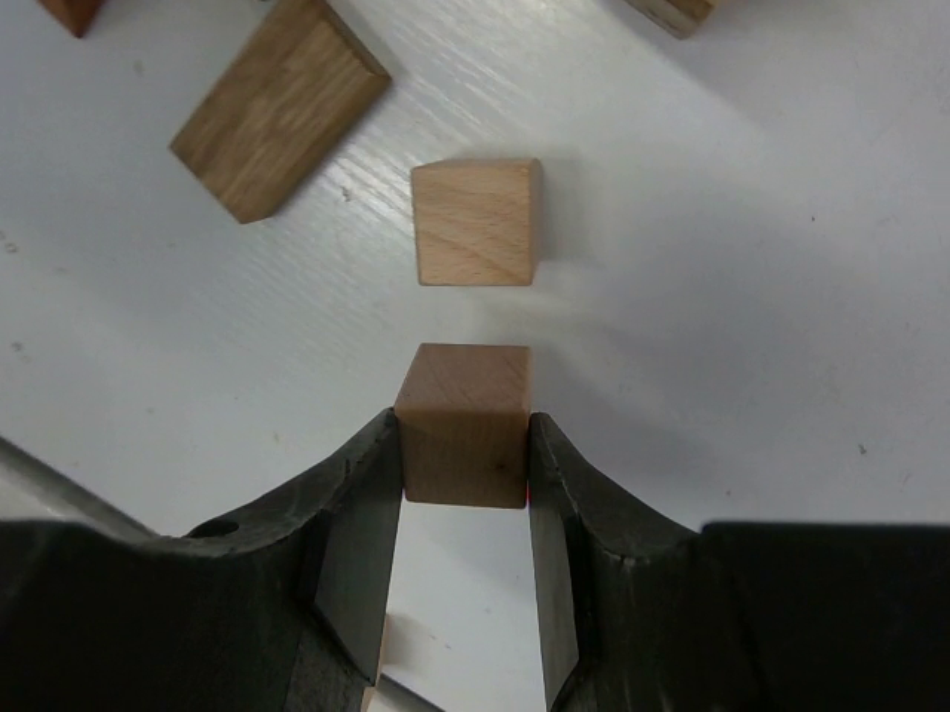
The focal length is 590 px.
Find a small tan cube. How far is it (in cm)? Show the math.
Location: (477, 208)
Edges: (475, 160), (475, 285)
Span in the image = 285 - 160 = 125 px
True span ≈ 3.0 cm
Depth = focal length * true span / span in the image = 590 * 3.0 / 125 = 14.2 cm
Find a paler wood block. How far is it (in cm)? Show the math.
Location: (302, 80)
Edges: (206, 185), (347, 29)
Span in the image = sqrt((347 - 206)^2 + (185 - 29)^2) = 210 px
True span ≈ 5.9 cm
Depth = focal length * true span / span in the image = 590 * 5.9 / 210 = 16.6 cm
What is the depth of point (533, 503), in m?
0.124
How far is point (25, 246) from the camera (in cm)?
20.1
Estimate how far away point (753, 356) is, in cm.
17.3
